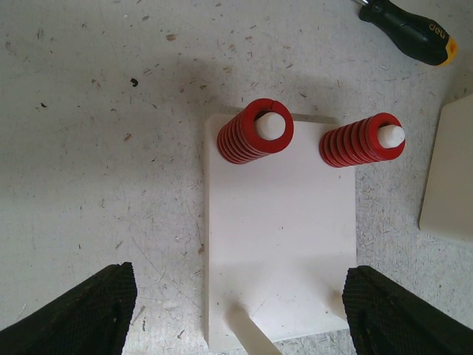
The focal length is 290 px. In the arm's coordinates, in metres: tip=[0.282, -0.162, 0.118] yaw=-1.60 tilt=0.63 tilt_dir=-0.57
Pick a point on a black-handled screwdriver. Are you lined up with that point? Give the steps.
Black-handled screwdriver: at (411, 29)
Where the gripper would land if it went straight down: (188, 243)
Error right in the image ≈ 0.188 m
Error up in the image ≈ 0.176 m
Image right, in the arm's axes = (cos(yaw), sin(yaw)) = (cos(-1.60), sin(-1.60)) = (-0.029, -1.000)
Image up, in the arm's axes = (-sin(yaw), cos(yaw)) = (1.000, -0.029)
Move = error right · image right + error up · image up = 0.188 · (-0.029, -1.000) + 0.176 · (1.000, -0.029) = (0.171, -0.193) m
Goal = tip + move = (0.282, -0.162) + (0.171, -0.193) = (0.453, -0.355) m
Distance to move = √(0.171² + (-0.193)²) = 0.258 m
Lined up (within 0.02 m)? 0.258 ≥ 0.02, so no
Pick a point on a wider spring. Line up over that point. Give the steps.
Wider spring: at (255, 131)
Where the gripper would land if it went straight down: (188, 243)
Error right in the image ≈ 0.023 m
Error up in the image ≈ 0.063 m
Image right, in the arm's axes = (cos(yaw), sin(yaw)) = (cos(-1.60), sin(-1.60)) = (-0.029, -1.000)
Image up, in the arm's axes = (-sin(yaw), cos(yaw)) = (1.000, -0.029)
Move = error right · image right + error up · image up = 0.023 · (-0.029, -1.000) + 0.063 · (1.000, -0.029) = (0.062, -0.025) m
Goal = tip + move = (0.282, -0.162) + (0.062, -0.025) = (0.344, -0.187) m
Distance to move = √(0.062² + (-0.025)²) = 0.067 m
Already lined up (within 0.02 m)? 0.067 ≥ 0.02, so no
